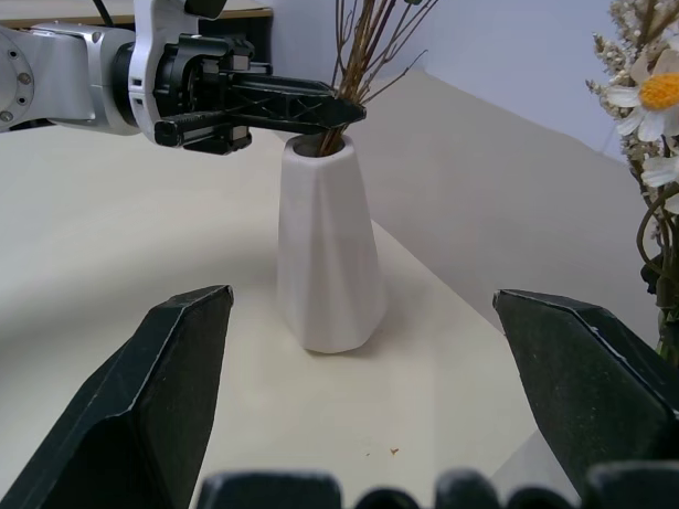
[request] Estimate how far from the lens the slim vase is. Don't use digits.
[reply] Twenty-seven centimetres.
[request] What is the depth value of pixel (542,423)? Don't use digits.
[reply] Eight centimetres.
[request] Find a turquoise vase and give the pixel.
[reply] No turquoise vase in this image.
